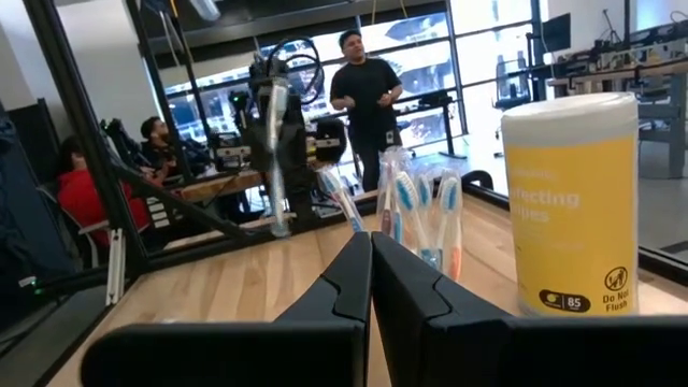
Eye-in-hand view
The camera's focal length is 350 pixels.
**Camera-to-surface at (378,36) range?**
4.5 metres.

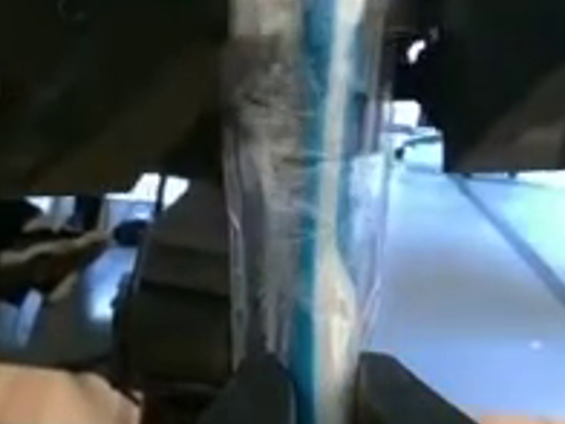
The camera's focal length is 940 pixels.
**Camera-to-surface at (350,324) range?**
0.1 metres.

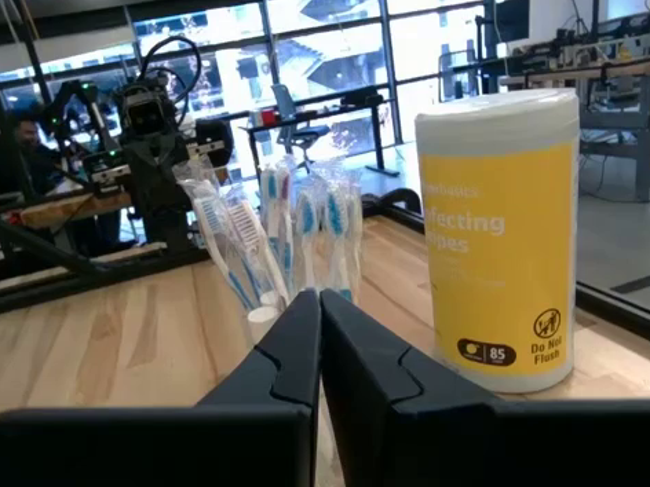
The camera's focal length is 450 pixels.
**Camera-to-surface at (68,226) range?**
1.6 metres.

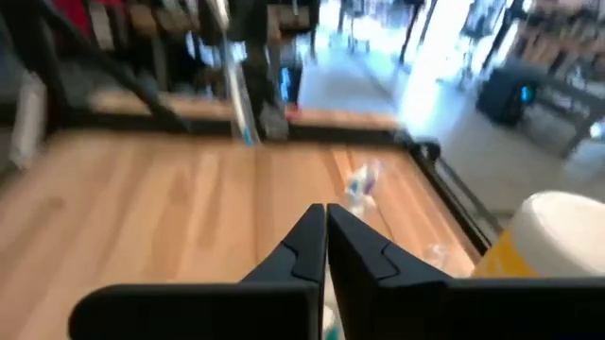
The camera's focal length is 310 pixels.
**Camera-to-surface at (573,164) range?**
2.6 metres.

